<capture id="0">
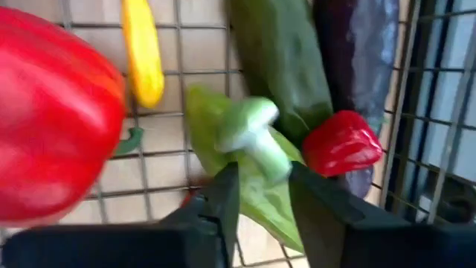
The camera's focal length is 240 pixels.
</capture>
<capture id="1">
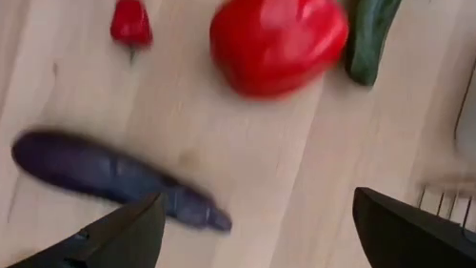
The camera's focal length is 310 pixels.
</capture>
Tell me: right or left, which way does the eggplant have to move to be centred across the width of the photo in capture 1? right
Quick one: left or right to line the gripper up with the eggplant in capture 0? right
